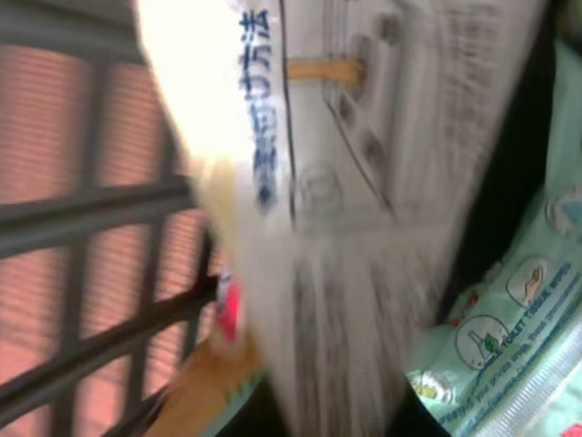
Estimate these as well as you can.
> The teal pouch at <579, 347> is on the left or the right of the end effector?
Confirmed: right.
